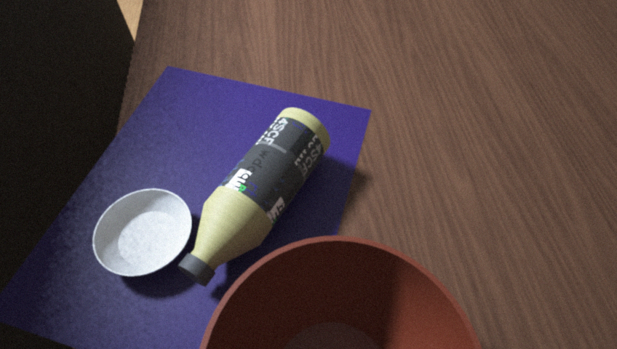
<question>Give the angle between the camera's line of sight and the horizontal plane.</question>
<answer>56 degrees</answer>
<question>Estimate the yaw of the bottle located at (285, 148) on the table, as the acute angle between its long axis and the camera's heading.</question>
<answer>30 degrees</answer>
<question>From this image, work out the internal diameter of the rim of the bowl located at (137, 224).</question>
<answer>0.087m</answer>
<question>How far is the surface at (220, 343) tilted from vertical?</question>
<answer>11 degrees</answer>
